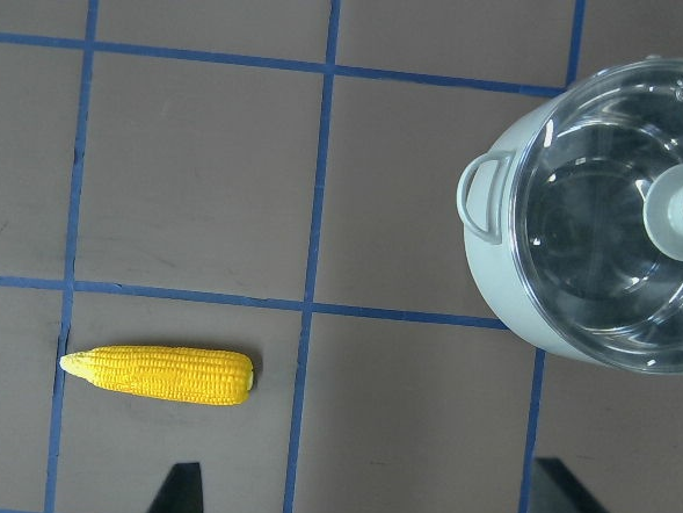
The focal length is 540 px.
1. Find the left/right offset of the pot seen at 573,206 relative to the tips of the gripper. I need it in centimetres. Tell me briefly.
Close to 22.1 centimetres to the right.
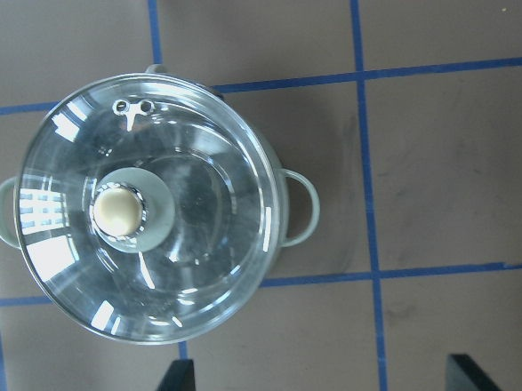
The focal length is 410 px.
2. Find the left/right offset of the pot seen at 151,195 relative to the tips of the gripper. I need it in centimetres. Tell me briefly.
Close to 12.7 centimetres to the left.
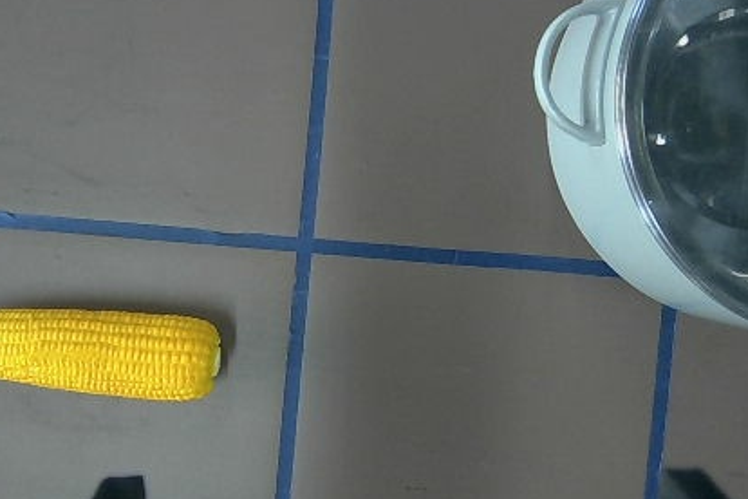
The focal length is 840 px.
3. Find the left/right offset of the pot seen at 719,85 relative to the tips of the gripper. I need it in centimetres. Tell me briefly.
Close to 22.1 centimetres to the right.
